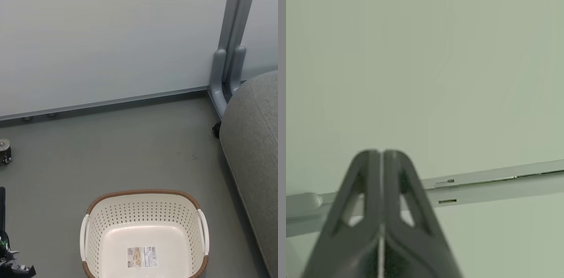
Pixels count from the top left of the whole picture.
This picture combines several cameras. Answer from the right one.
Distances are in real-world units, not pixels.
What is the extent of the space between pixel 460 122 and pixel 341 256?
2.367 ft

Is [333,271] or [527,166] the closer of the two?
[333,271]

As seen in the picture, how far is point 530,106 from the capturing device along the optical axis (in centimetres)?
78.0

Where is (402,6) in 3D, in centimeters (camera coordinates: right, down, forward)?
(-3.1, -18.5, 66.0)

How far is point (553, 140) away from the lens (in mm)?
827

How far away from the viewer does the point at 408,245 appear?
0.078 metres

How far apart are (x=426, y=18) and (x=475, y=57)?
0.098 meters

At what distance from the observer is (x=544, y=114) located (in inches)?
31.18

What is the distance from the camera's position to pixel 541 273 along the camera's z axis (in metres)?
1.046

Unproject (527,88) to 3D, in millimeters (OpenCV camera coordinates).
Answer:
(158, -79, 759)

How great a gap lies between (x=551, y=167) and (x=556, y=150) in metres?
0.039

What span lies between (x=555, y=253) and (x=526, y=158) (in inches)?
10.69

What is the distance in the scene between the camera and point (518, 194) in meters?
0.901

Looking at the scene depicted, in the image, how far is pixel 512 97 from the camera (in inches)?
30.17

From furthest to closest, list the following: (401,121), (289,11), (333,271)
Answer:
(401,121) → (289,11) → (333,271)

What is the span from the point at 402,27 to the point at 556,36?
0.221 meters

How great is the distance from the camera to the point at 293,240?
3.047 feet

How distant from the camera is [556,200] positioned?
3.003 ft

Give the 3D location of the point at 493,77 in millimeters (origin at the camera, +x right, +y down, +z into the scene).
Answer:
(105, -94, 743)

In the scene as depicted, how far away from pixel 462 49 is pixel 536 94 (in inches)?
5.71

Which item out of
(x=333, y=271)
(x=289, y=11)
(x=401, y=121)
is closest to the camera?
(x=333, y=271)
